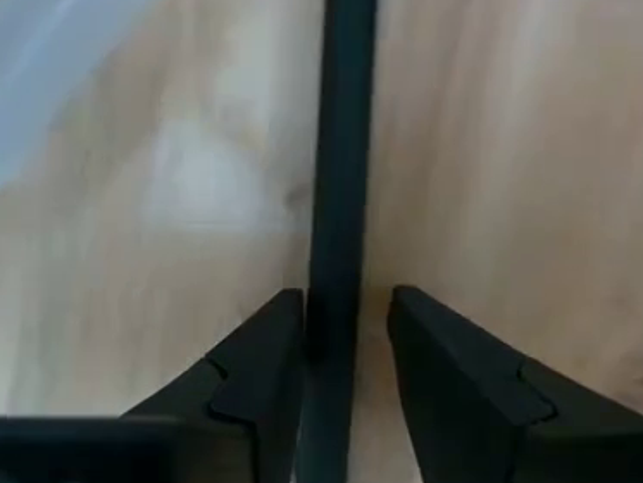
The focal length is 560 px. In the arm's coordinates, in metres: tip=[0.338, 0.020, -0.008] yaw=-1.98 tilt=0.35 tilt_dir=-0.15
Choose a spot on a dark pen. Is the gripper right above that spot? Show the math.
Dark pen: pixel (338, 107)
Spot straight below the gripper: (352, 316)
Error right in the image ≈ -0.003 m
Error up in the image ≈ 0.039 m
Image right, in the arm's axes = (cos(yaw), sin(yaw)) = (cos(-1.98), sin(-1.98)) = (-0.398, -0.917)
Image up, in the arm's axes = (-sin(yaw), cos(yaw)) = (0.917, -0.398)
Move = error right × image right + error up × image up = -0.003 × (-0.398, -0.917) + 0.039 × (0.917, -0.398) = (0.037, -0.013) m
New position = tip + move = (0.338, 0.020) + (0.037, -0.013) = (0.375, 0.007) m
Length of the move = √(0.037² + (-0.013)²) = 0.039 m
Lined up (within 0.02 m)? 0.039 ≥ 0.02, so no
